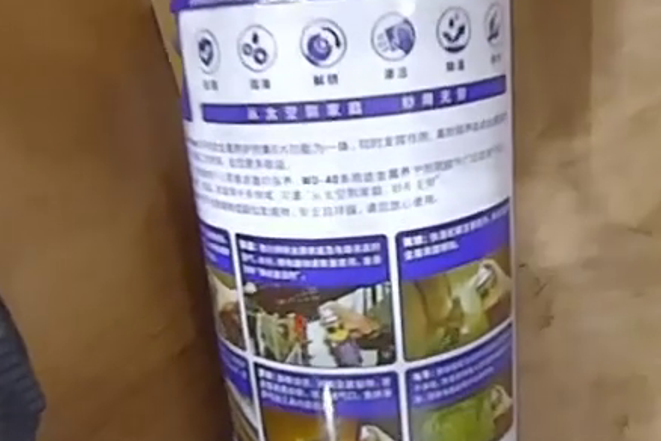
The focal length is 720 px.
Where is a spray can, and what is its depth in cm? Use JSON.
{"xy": [350, 259], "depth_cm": 12.1}
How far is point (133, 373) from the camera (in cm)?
15.6
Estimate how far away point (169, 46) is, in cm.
18.5
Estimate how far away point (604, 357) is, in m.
0.183
